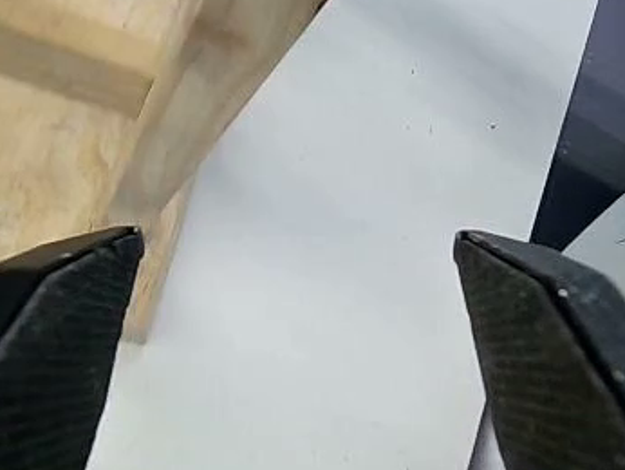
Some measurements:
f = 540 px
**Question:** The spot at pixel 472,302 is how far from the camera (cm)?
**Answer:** 9.7

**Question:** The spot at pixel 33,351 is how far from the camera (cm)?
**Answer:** 6.6

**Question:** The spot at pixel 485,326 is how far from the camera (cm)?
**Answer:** 9.1

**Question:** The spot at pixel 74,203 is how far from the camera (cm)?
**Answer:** 21.0

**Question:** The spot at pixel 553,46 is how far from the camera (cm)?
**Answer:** 43.6

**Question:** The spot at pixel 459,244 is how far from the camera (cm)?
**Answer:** 9.7

